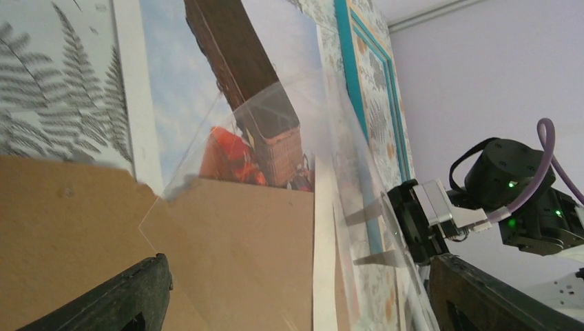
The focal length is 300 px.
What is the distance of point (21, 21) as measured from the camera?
125 mm

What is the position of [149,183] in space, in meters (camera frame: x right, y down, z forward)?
(-0.079, 0.011, 0.164)

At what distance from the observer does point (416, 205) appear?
0.347 metres

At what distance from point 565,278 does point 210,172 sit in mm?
649

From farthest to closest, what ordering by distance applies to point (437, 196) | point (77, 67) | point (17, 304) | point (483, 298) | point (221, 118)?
point (437, 196) > point (221, 118) > point (77, 67) > point (17, 304) > point (483, 298)

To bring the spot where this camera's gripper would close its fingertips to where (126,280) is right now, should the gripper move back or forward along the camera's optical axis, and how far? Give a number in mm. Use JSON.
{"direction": "back", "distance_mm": 21}

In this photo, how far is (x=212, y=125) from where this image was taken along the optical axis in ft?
0.694

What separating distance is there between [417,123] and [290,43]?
743 millimetres

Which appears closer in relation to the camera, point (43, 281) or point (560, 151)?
point (43, 281)

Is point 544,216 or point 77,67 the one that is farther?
point 544,216

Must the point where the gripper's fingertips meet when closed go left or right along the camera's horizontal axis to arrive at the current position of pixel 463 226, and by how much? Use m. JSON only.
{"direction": "right", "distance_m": 0.163}

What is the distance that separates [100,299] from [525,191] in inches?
13.86

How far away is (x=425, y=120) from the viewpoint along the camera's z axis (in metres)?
0.947

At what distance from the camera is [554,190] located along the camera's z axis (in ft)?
1.212

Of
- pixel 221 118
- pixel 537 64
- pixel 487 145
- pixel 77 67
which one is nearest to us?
pixel 77 67

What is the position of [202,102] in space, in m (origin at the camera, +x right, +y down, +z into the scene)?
(-0.063, -0.043, 0.207)

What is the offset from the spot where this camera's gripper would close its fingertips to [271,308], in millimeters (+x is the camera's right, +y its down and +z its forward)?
(-19, 79, 140)

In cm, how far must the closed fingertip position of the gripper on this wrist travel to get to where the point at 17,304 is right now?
10.8

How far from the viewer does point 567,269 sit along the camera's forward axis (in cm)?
83.3

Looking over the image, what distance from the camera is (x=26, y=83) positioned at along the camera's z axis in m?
0.123

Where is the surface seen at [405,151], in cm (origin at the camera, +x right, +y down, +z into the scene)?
(30.8, -3.7, 81.9)

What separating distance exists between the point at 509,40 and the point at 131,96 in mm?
998

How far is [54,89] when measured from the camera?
0.430 feet

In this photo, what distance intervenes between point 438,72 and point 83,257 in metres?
1.003

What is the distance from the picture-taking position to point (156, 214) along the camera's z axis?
16.5 cm

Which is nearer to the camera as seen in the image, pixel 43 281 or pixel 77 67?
pixel 43 281

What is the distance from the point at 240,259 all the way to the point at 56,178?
0.125 meters
